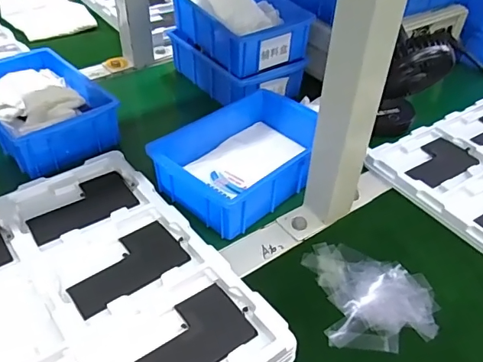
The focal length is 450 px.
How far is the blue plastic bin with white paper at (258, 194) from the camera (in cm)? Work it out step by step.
Edges: (159, 189), (316, 113)
Actual size ≈ 20.7 cm
Size in pixels = √((316 - 159)² + (189 - 113)²) = 174 px
Depth = focal length · actual size / size in pixels = 450 · 20.7 / 174 = 53.5 cm
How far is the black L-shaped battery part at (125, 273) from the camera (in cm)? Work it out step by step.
Edges: (70, 298), (174, 238)
Actual size ≈ 11.0 cm
Size in pixels = √((174 - 70)² + (298 - 238)²) = 120 px
Depth = focal length · actual size / size in pixels = 450 · 11.0 / 120 = 41.2 cm
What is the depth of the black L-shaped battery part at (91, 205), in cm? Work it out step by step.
Edges: (28, 227), (128, 186)
Actual size ≈ 11.3 cm
Size in pixels = √((128 - 28)² + (227 - 186)²) = 108 px
Depth = focal length · actual size / size in pixels = 450 · 11.3 / 108 = 47.1 cm
